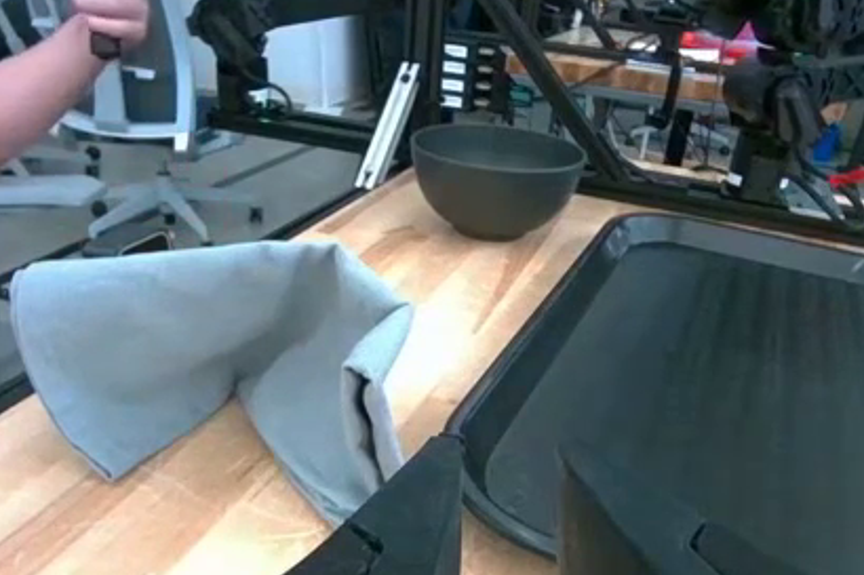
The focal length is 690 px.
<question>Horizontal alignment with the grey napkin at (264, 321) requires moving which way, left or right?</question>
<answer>My answer: left.</answer>
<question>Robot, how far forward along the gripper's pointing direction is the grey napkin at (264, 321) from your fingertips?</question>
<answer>Close to 8.3 inches.</answer>
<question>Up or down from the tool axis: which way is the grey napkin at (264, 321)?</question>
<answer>It's down.</answer>
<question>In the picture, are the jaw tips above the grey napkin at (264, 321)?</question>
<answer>No.</answer>
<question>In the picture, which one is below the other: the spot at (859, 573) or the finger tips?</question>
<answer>In the picture, the spot at (859, 573) is below the finger tips.</answer>
